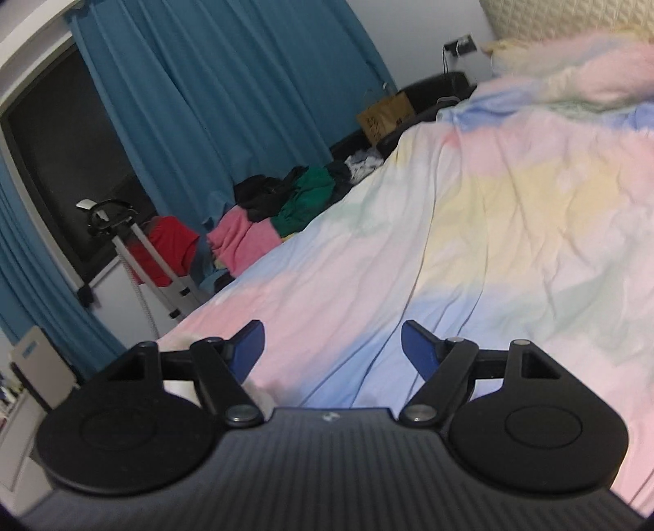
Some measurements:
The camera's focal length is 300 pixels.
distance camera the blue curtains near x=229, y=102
150.1 cm.

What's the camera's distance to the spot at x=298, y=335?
41.2 cm.

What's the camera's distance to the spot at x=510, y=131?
57.3 cm.

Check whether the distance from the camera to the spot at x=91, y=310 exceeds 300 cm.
No.

